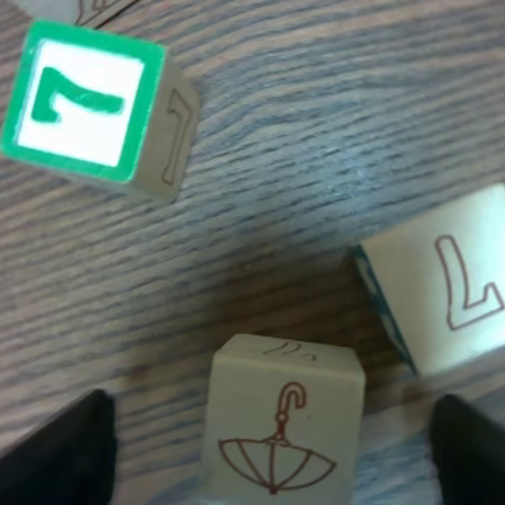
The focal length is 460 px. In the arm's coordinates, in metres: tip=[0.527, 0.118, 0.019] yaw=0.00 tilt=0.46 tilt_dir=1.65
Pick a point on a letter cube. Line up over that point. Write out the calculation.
Letter cube: pixel (103, 107)
Going straight down, the gripper lands at: (283, 417)
Offset right in the image ≈ -0.036 m
Offset up in the image ≈ 0.063 m
Image right, in the arm's axes = (cos(yaw), sin(yaw)) = (cos(0.00), sin(0.00)) = (1.000, 0.000)
Image up, in the arm's axes = (-sin(yaw), cos(yaw)) = (0.000, 1.000)
Move = offset right × image right + offset up × image up = -0.036 × (1.000, 0.000) + 0.063 × (0.000, 1.000) = (-0.036, 0.063) m
Target = tip + move = (0.527, 0.118) + (-0.036, 0.063) = (0.491, 0.181) m
Length of the move = √((-0.036)² + 0.063²) = 0.073 m
Lined up already (within 0.02 m)? 0.073 ≥ 0.02, so no
